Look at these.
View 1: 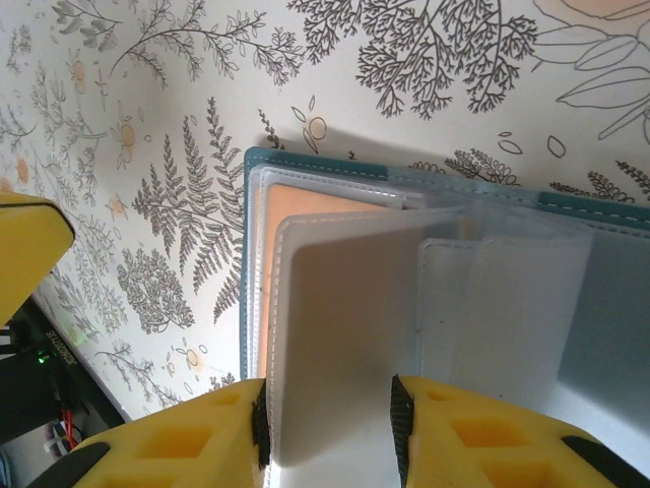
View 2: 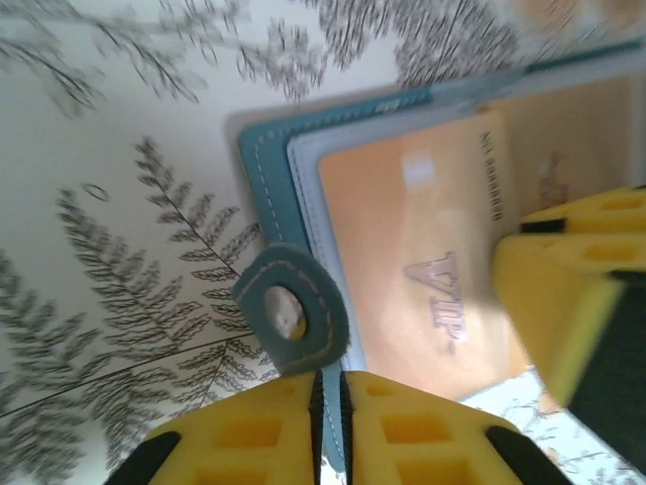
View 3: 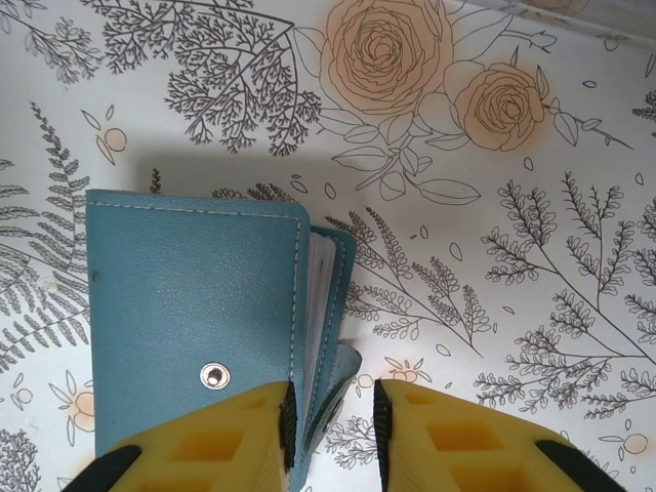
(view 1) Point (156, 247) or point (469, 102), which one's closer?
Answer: point (469, 102)
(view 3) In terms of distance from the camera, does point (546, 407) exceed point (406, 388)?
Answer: yes
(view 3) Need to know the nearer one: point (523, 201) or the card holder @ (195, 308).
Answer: That's the card holder @ (195, 308).
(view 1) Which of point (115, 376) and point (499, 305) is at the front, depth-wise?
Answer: The closer one is point (499, 305).
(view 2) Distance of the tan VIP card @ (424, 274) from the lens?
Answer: That's 11.1 centimeters.
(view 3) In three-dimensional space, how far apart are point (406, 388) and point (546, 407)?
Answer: They're about 10.0 centimeters apart.
